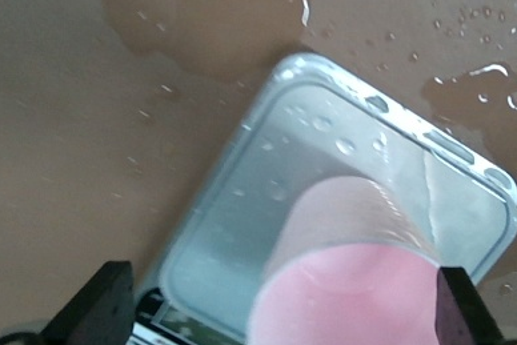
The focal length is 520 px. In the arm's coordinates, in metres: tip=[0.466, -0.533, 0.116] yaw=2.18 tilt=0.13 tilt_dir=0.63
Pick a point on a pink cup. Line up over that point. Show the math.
Pink cup: at (349, 312)
Spot straight below the gripper: (289, 261)
Gap right in the image ≈ 0.023 m
Gap up in the image ≈ -0.034 m
Image right, in the arm's axes = (cos(yaw), sin(yaw)) = (cos(2.18), sin(2.18)) = (-0.572, 0.820)
Image up, in the arm's axes = (-sin(yaw), cos(yaw)) = (-0.820, -0.572)
Move = gap right · image right + gap up · image up = 0.023 · (-0.572, 0.820) + (-0.034) · (-0.820, -0.572) = (0.015, 0.038) m
Target = tip + move = (0.466, -0.533) + (0.015, 0.038) = (0.481, -0.495) m
Length of the move = √(0.015² + 0.038²) = 0.041 m
Lined up before moving (within 0.02 m)? 0.041 ≥ 0.02, so no
